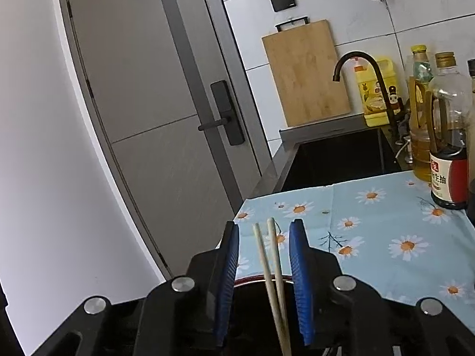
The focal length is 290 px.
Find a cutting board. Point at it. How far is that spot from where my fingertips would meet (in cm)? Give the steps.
Where the fingertips would meet: pixel (264, 238), depth: about 12.9 cm
Cutting board: pixel (302, 55), depth: about 101.5 cm
Forward = object depth - fingertip depth = 101.5 - 12.9 = 88.6 cm
Right of the fingertips: about 14.9 cm
Down from the fingertips: about -41.8 cm
Total distance = sqrt(forward^2 + right^2 + down^2) = sqrt(88.6^2 + 14.9^2 + (-41.8)^2) = 99.1 cm
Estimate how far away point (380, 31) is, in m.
0.925
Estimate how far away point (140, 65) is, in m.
1.228
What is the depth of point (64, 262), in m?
1.107
